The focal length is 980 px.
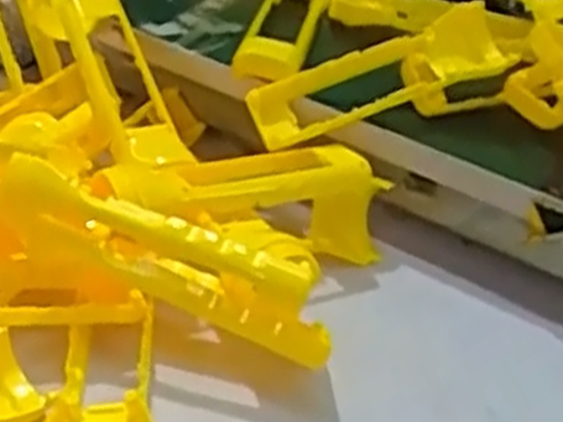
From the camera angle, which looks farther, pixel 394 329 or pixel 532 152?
pixel 532 152

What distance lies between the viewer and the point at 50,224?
0.49 metres

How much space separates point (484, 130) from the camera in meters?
0.65

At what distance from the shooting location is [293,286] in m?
0.49

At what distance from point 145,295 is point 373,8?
12.81 inches

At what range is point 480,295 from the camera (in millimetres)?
625

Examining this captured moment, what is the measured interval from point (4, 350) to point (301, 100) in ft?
0.86

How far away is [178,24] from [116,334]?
265 mm

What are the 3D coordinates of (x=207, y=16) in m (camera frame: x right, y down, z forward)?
(-0.054, -0.142, 0.710)

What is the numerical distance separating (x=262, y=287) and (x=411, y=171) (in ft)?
0.52

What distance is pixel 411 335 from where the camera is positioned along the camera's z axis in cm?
57.1

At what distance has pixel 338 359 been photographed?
538 mm

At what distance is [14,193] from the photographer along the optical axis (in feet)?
1.60

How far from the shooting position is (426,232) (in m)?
0.67

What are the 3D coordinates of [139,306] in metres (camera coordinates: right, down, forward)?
(-0.074, 0.050, 0.513)

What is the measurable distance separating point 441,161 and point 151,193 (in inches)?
7.20

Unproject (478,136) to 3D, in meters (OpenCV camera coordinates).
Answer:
(0.126, -0.048, 0.650)

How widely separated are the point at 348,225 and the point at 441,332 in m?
0.08

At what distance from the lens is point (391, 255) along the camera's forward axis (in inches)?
24.98
